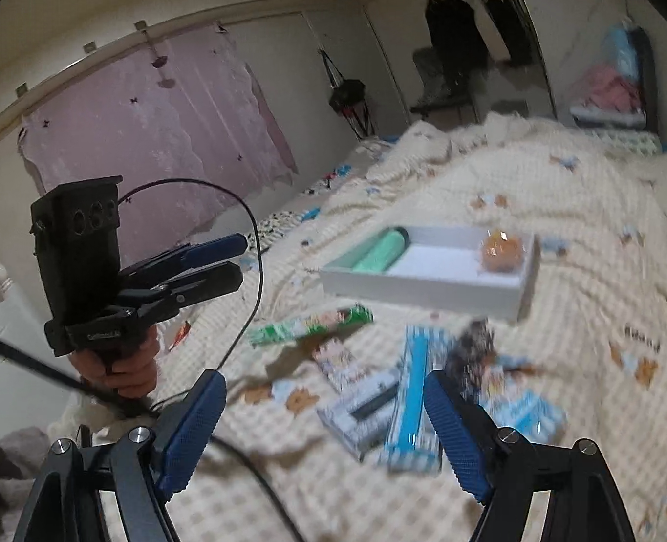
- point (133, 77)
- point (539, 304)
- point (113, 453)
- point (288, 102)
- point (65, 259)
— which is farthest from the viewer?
point (288, 102)

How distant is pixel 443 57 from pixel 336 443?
253.0 centimetres

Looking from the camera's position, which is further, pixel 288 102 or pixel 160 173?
pixel 288 102

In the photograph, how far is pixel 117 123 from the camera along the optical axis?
1.120 metres

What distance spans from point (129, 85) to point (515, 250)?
1.796 meters

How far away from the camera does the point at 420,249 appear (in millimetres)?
495

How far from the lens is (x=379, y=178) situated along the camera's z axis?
3.099 ft

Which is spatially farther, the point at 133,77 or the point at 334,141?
the point at 334,141

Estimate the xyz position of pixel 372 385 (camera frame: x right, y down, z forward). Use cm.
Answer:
(3.2, 9.2, 22.8)

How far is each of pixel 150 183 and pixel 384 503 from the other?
1.657m

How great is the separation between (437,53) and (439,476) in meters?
2.558

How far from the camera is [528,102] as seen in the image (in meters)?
1.797

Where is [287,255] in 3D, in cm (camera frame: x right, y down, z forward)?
(-11.0, -3.8, 71.9)

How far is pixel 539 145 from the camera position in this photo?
504mm

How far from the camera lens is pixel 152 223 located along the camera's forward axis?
1.371 meters

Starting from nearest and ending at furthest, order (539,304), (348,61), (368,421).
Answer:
(368,421), (539,304), (348,61)

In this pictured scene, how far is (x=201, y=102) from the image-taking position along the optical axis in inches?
55.53

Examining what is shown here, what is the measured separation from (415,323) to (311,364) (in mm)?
115

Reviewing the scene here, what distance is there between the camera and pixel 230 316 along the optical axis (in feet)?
2.128

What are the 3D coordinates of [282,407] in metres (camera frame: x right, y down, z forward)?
(-0.045, 0.120, 0.244)

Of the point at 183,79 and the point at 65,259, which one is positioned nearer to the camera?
the point at 65,259

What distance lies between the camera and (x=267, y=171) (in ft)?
5.923

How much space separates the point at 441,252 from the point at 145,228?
4.809ft
